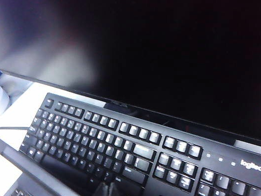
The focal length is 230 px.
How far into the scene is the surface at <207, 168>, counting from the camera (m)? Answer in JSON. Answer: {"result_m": 0.309}
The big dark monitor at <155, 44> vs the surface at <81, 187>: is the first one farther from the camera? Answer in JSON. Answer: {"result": false}
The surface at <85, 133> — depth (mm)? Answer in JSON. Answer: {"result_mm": 421}
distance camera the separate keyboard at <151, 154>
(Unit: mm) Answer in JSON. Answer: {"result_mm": 348}
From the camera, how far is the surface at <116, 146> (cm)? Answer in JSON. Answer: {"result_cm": 38.1}
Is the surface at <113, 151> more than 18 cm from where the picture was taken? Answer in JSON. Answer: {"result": true}
